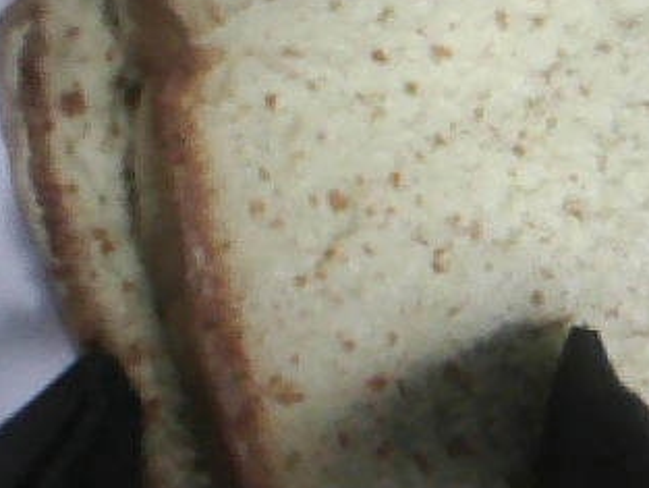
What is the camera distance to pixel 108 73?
0.124 m

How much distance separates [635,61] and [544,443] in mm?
51

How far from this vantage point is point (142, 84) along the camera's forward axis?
4.81 inches

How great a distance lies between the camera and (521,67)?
12.7 cm

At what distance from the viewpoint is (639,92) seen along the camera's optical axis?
13.2 cm

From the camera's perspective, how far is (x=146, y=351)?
0.125 m

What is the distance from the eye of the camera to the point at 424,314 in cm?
12.4

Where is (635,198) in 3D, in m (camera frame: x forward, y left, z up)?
(0.132, -0.041, 0.006)

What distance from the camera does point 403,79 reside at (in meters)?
0.123

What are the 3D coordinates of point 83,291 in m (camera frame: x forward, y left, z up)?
(0.123, 0.029, -0.006)

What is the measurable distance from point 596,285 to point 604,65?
29mm

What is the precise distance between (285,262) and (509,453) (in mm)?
37

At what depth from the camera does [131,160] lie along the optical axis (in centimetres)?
12.5

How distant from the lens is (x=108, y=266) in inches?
4.87

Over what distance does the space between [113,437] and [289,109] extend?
4.2 centimetres

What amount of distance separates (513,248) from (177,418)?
0.047m

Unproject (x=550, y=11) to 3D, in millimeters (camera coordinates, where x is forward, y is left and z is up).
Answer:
(128, -29, 30)
